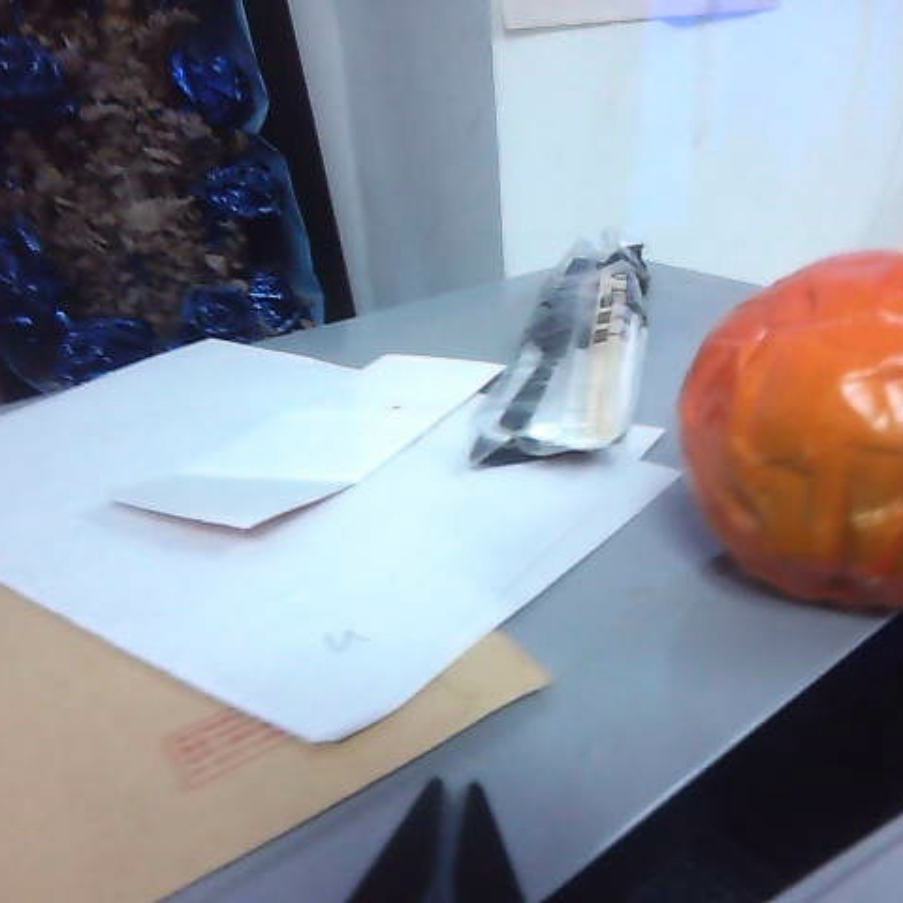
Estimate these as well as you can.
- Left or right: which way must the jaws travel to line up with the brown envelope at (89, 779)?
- left
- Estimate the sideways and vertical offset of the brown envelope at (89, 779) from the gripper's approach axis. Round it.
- left 0.07 m, down 0.05 m
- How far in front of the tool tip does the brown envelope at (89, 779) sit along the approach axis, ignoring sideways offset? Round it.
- 0.04 m
